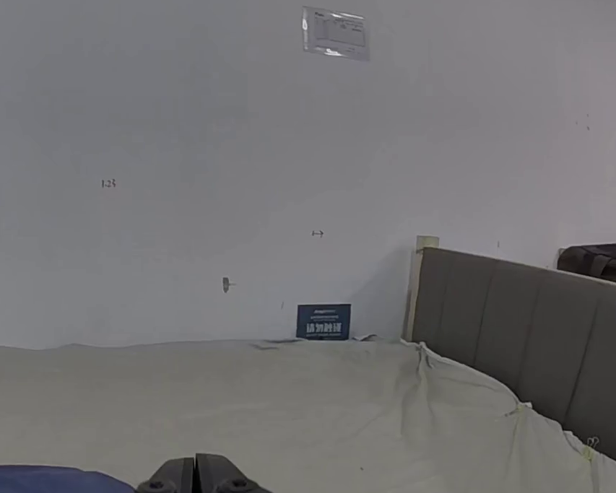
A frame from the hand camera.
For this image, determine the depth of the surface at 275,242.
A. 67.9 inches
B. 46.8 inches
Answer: B.
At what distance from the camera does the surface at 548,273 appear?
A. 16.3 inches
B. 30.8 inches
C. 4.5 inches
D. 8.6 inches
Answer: B.
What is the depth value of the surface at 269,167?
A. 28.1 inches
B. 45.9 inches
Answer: B.
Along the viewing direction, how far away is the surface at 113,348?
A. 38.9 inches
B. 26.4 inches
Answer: A.
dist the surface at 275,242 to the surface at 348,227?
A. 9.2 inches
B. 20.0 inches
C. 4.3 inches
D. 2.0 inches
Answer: A.
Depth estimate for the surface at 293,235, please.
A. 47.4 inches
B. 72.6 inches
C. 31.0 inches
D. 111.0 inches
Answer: A.
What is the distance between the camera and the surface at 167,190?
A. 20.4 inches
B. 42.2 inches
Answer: B.
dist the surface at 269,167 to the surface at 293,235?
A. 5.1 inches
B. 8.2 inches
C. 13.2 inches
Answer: B.
